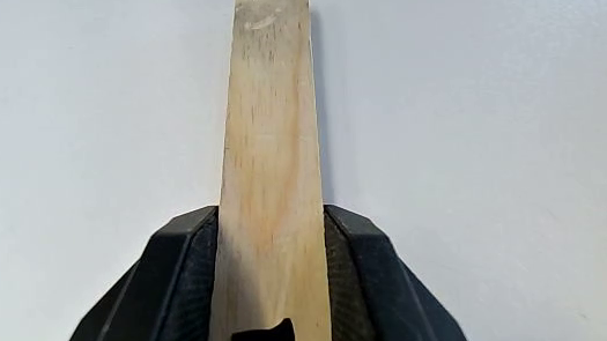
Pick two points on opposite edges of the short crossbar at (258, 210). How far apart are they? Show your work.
Actual span ≈ 2.8 cm
Opposite edges: (220, 213), (323, 205)
Apparent span = √((323 - 220)² + (213 - 205)²) = 103 px
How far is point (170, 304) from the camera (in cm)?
6.1
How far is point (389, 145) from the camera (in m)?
0.124
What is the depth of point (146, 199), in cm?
11.9
